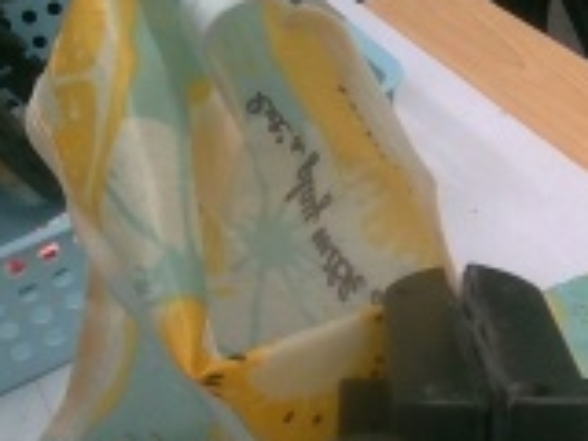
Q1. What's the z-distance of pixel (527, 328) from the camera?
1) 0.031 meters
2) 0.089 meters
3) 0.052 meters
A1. 2

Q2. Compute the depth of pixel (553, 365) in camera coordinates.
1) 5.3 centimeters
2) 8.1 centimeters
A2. 2

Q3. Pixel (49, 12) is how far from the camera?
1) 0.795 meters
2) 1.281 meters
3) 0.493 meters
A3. 3

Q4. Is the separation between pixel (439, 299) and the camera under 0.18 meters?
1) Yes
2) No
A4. 1

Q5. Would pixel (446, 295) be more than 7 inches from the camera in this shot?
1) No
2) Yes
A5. 1

